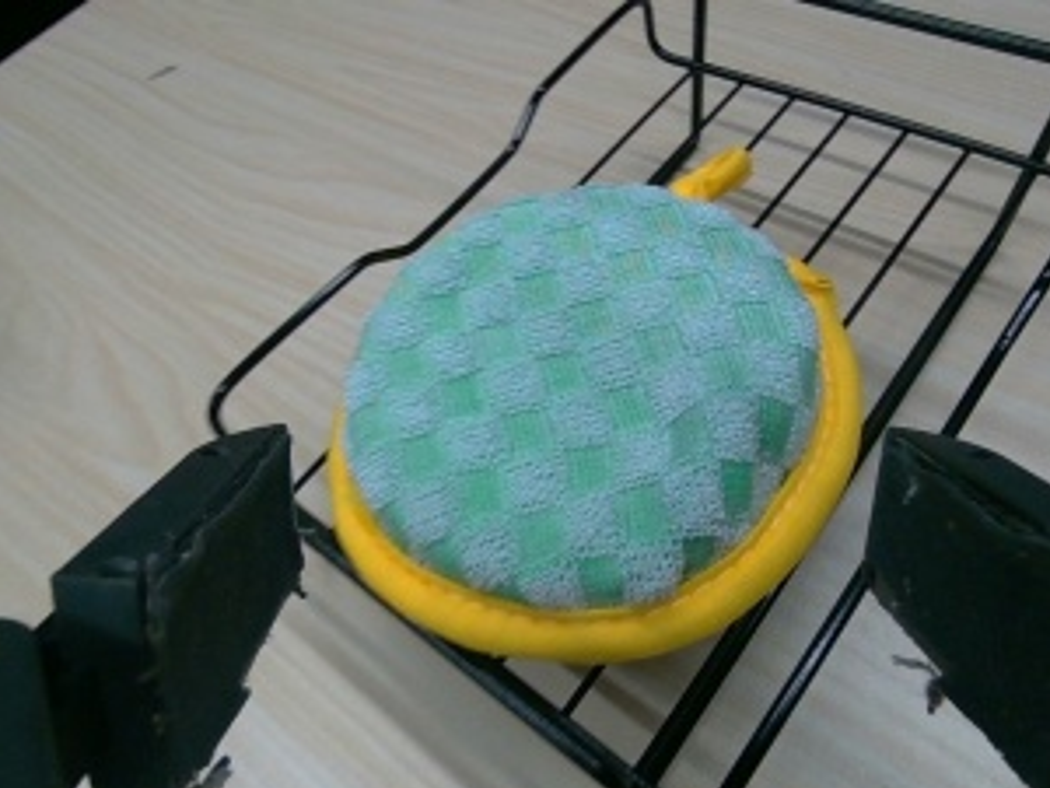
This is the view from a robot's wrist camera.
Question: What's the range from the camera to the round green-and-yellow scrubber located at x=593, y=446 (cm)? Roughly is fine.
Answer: 15 cm

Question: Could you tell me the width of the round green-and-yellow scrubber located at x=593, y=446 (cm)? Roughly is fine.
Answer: 12 cm

